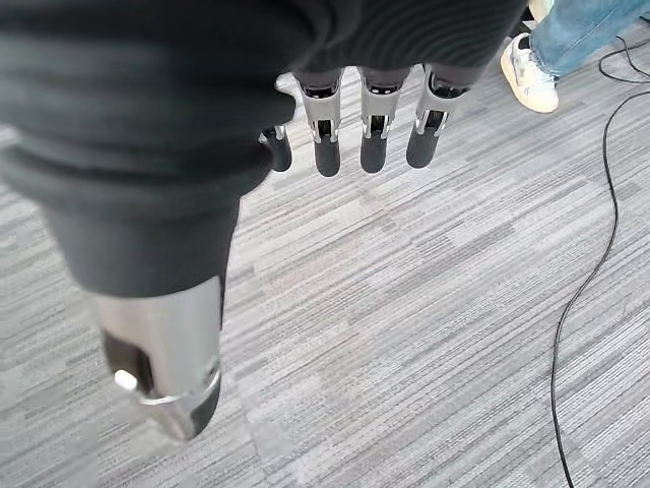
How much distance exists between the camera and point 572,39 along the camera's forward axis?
70.1 centimetres

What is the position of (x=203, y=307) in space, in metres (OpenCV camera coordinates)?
(-0.025, 0.011, 0.074)

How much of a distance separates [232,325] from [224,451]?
0.19 meters

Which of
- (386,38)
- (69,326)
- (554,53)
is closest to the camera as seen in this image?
(386,38)

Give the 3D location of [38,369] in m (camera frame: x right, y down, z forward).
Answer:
(-0.476, 0.193, 0.562)

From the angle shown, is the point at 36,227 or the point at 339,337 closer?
the point at 339,337

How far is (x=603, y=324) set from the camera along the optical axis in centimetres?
54.5

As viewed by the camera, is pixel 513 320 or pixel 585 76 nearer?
pixel 513 320

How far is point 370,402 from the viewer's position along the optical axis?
1.668 ft

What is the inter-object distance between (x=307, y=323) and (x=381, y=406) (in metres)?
0.18

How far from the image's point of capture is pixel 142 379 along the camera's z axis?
0.248 ft

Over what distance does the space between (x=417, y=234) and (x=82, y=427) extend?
2.225 feet

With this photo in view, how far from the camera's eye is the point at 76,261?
0.209ft

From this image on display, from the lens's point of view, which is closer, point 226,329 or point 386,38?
point 386,38

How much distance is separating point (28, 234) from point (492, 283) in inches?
38.13

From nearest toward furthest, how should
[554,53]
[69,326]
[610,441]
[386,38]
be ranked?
[386,38] < [610,441] < [69,326] < [554,53]

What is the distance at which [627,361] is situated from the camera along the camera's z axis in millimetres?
517

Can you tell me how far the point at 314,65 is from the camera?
0.09 meters

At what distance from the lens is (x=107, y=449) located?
0.50 metres

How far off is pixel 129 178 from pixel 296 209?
2.112 feet

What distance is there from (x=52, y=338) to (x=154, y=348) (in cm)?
68.6

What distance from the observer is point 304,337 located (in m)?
0.56

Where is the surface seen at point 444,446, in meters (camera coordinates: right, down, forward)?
(0.200, 0.278, 0.478)
